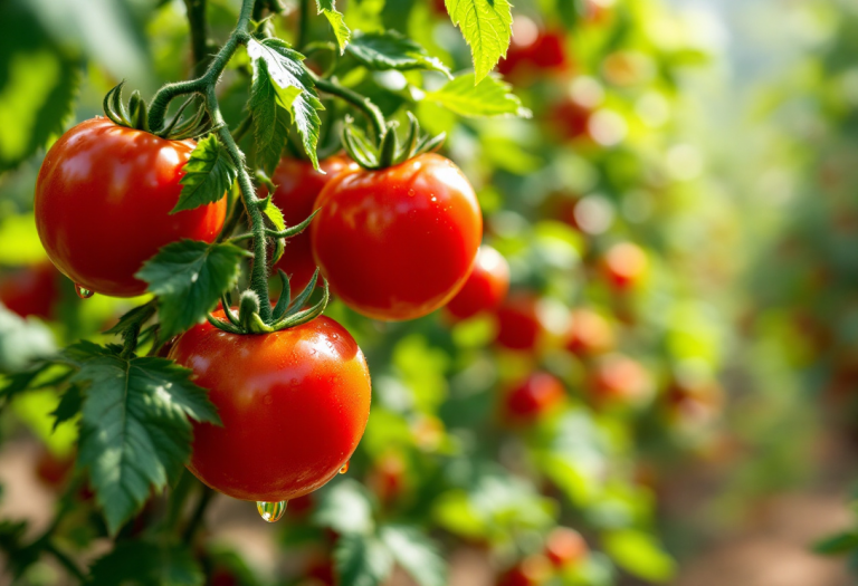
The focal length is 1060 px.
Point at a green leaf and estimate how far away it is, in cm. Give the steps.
Position in the image: (134, 428)
Edges: (114, 532), (145, 358)
Apparent size = sqrt((145 - 114)^2 + (532 - 358)^2) = 177 px
True size ≈ 5.4 cm
Distance = focal length * true size / apparent size = 1060 * 5.4 / 177 = 32.3 cm
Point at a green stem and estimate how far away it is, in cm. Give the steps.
Position in the image: (354, 102)
Edges: (317, 77), (385, 125)
Apparent size = sqrt((385 - 317)^2 + (125 - 77)^2) = 83 px
True size ≈ 3.2 cm
Distance = focal length * true size / apparent size = 1060 * 3.2 / 83 = 40.9 cm
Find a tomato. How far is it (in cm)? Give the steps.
Position in the image: (277, 407)
Edges: (188, 468), (360, 349)
Apparent size = sqrt((360 - 188)^2 + (468 - 349)^2) = 209 px
True size ≈ 7.0 cm
Distance = focal length * true size / apparent size = 1060 * 7.0 / 209 = 35.5 cm
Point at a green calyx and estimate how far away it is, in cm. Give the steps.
Position in the image: (279, 311)
Edges: (209, 323), (330, 296)
Apparent size = sqrt((330 - 209)^2 + (323 - 296)^2) = 124 px
True size ≈ 4.2 cm
Distance = focal length * true size / apparent size = 1060 * 4.2 / 124 = 35.9 cm
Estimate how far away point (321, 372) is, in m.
0.355
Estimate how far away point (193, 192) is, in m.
0.336
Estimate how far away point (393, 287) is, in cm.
40.2
